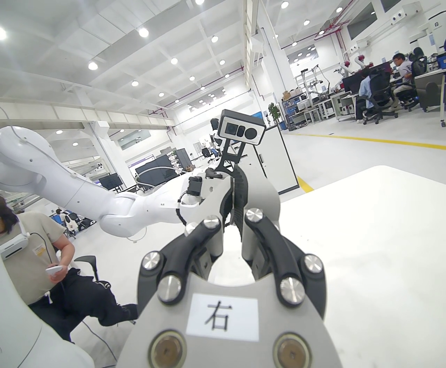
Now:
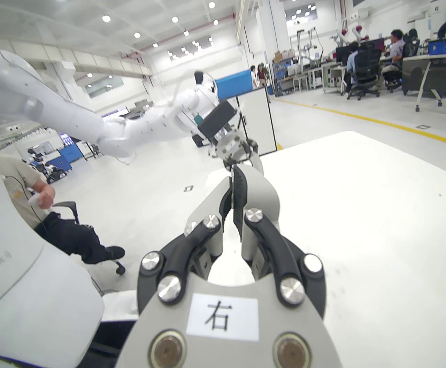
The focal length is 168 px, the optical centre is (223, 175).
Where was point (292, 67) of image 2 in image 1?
[301, 102]
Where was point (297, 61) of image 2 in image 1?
[306, 96]
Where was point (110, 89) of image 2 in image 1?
[139, 140]
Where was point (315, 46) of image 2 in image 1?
[320, 81]
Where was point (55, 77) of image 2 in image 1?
[91, 135]
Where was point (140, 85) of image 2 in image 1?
[165, 135]
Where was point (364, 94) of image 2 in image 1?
[381, 117]
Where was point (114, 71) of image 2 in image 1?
[142, 125]
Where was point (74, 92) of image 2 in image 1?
[108, 146]
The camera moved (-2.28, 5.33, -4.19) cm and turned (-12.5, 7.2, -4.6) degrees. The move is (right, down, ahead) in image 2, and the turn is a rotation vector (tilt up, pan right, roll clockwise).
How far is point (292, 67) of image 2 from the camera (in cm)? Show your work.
Match in image 1: (301, 102)
Lens distortion: small
With the camera's turn undone = (301, 102) rotated by (12.5, -7.2, 4.6) degrees = (292, 65)
Parallax in y = 65 - 67 = -2 px, too small to triangulate
Depth by eye ≈ 518.0 cm
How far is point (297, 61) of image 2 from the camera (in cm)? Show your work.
Match in image 1: (306, 96)
Lens distortion: small
With the camera's turn undone = (306, 96) rotated by (12.5, -7.2, 4.6) degrees = (298, 59)
Parallax in y = 59 - 61 = -2 px, too small to triangulate
Depth by eye ≈ 522.3 cm
